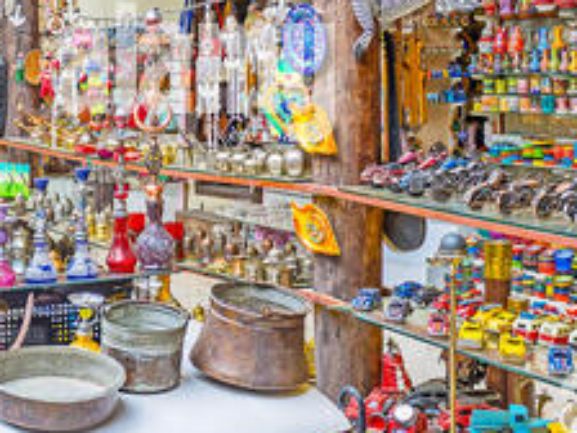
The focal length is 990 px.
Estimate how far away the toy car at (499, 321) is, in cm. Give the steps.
Edges: (482, 319), (516, 319)
Physical span ≈ 10.4 cm
Span in pixels = 516 - 482 = 34 px
Depth = focal length × physical span / span in pixels = 990 × 10.4 / 34 = 302.8 cm
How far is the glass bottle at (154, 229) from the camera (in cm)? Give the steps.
Edges: (155, 184), (154, 271)
Physical span ≈ 34.4 cm
Span in pixels = √((155 - 154)² + (271 - 184)²) = 87 px
Depth = focal length × physical span / span in pixels = 990 × 34.4 / 87 = 391.4 cm
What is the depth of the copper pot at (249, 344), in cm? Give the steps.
Edges: (189, 354), (308, 354)
Physical span ≈ 29.9 cm
Span in pixels = 308 - 189 = 119 px
Depth = focal length × physical span / span in pixels = 990 × 29.9 / 119 = 248.7 cm
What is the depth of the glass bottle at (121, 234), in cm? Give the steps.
Edges: (121, 185), (121, 273)
Physical span ≈ 34.7 cm
Span in pixels = 273 - 185 = 88 px
Depth = focal length × physical span / span in pixels = 990 × 34.7 / 88 = 390.4 cm
